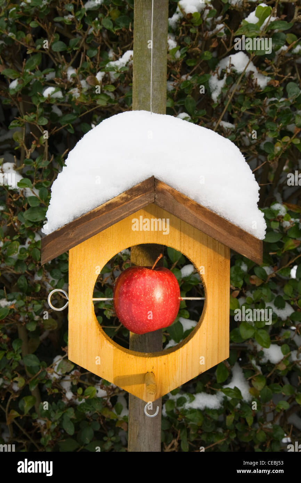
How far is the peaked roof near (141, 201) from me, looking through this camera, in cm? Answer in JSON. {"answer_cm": 62}
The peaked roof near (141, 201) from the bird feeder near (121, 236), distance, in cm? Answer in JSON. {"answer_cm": 8}
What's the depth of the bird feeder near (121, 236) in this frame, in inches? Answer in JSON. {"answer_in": 27}
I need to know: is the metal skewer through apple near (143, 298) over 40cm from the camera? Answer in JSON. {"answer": true}
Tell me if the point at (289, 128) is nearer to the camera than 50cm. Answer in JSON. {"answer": false}
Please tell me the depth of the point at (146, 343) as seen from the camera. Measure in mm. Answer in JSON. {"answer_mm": 791}
